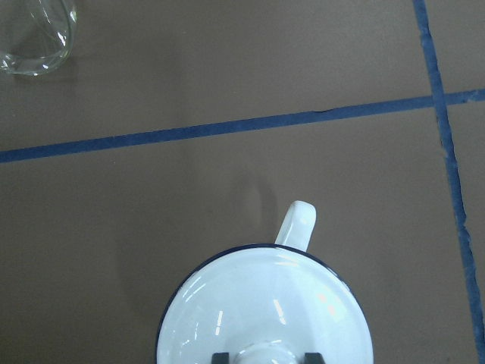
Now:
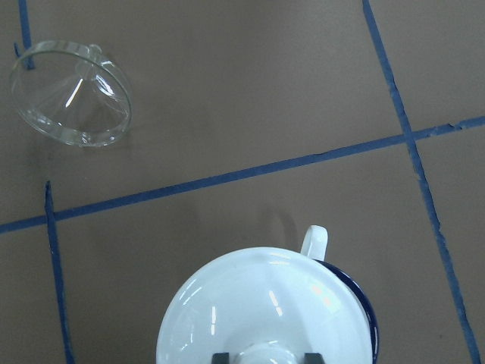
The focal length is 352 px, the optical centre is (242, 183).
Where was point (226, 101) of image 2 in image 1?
[204, 31]
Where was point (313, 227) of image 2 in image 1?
[297, 203]
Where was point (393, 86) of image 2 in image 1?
[426, 32]
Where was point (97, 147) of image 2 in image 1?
[31, 76]
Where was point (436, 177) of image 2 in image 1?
[468, 155]
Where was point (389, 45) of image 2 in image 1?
out of view
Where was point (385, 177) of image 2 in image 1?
[401, 150]
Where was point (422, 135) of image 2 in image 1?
[457, 99]
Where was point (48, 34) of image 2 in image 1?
out of view
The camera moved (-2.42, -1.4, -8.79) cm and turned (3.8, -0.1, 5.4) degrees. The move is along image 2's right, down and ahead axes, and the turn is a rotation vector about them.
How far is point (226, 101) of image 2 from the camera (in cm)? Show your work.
Same point in image 1: (204, 31)
Lens distortion: small
Corrected for the turn = (204, 31) rotated by (-3.8, 0.1, -5.4) degrees = (193, 62)
Parallax in y = 62 - 101 = -39 px
Pixels from centre = 62 - 183 = -121 px
Depth = (focal length * move down - pixels from centre * move ahead) / parallax = (352 * (-1.4) - (-121) * (-8.79)) / (-39) = (-492.8 - 1063.59) / (-39) = -1556.39 / (-39) = 39.9 cm
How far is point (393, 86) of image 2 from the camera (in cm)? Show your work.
Same point in image 1: (426, 32)
Lens distortion: small
Corrected for the turn = (426, 32) rotated by (-3.8, 0.1, -5.4) degrees = (408, 43)
Parallax in y = 43 - 86 = -43 px
Pixels from centre = 43 - 183 = -140 px
Depth = (focal length * move down - pixels from centre * move ahead) / parallax = (352 * (-1.4) - (-140) * (-8.79)) / (-43) = (-492.8 - 1230.6) / (-43) = -1723.4 / (-43) = 40.1 cm
